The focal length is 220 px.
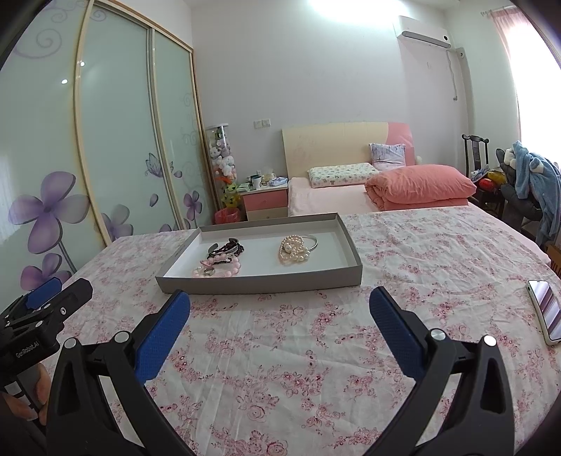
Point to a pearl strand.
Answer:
[293,250]

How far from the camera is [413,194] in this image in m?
1.058

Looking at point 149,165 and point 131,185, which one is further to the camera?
point 149,165

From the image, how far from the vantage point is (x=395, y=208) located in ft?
3.767

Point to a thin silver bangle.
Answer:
[313,241]

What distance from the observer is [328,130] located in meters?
2.066

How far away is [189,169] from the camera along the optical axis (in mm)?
1879

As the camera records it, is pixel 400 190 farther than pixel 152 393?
Yes

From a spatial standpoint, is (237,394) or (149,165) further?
(149,165)

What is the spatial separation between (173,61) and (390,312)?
238.7 cm

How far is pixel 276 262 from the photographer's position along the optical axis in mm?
377

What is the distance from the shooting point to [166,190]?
1541 mm

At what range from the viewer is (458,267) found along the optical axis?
26.5 centimetres

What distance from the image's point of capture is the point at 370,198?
146.6cm

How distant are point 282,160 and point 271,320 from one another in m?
2.199

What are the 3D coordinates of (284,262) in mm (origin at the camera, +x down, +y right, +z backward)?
(60, 7, -374)

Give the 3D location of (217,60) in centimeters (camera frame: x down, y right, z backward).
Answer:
(-188.6, -70.2, -182.1)

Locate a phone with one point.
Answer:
(547,310)

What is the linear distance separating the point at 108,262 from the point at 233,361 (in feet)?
1.624

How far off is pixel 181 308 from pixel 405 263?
33.5cm
